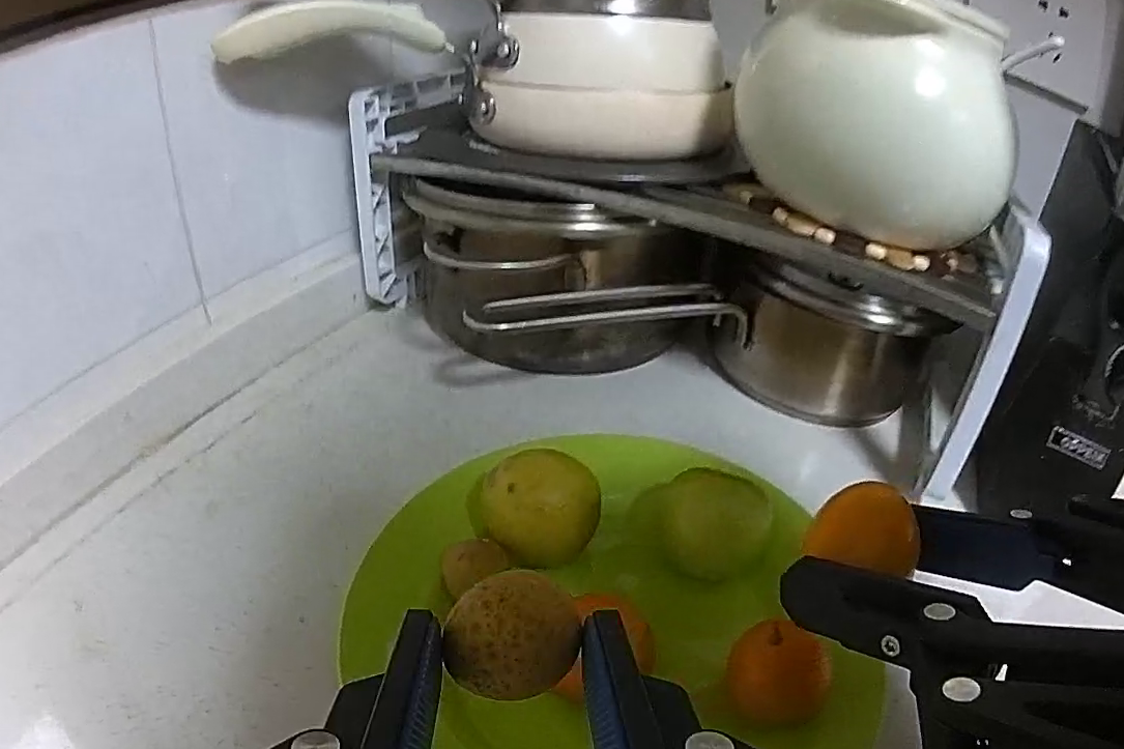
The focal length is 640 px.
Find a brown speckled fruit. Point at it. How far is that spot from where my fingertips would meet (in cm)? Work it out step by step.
Where the fingertips would meet: at (510, 633), depth: about 13.1 cm
Brown speckled fruit: at (508, 636), depth: about 11.2 cm
Ahead = object depth - fingertip depth = 11.2 - 13.1 = -1.9 cm
Right of the fingertips: about 0.0 cm
Down from the fingertips: about -0.4 cm
Total distance = sqrt(ahead^2 + right^2 + down^2) = sqrt((-1.9)^2 + 0.0^2 + (-0.4)^2) = 1.9 cm
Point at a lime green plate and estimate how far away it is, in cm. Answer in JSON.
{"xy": [404, 581], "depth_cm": 25.8}
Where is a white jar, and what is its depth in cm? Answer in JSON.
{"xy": [869, 116], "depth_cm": 21.2}
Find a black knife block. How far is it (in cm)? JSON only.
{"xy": [1041, 395], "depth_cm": 25.0}
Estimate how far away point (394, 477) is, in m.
0.332
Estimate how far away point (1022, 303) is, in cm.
20.9
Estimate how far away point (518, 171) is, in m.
0.322
